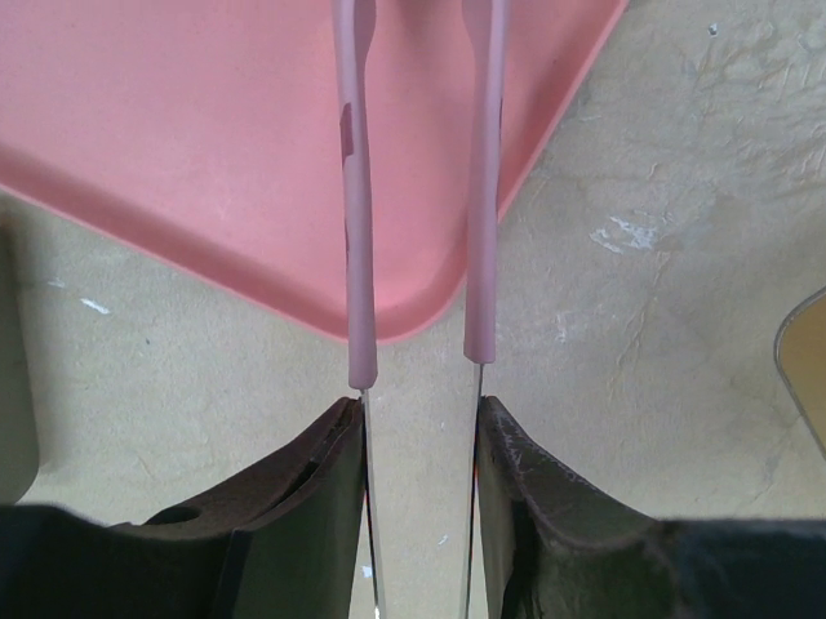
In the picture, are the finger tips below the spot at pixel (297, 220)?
yes

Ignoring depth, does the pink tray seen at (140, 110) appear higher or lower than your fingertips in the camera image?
higher

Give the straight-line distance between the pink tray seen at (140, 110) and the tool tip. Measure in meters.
0.128 m

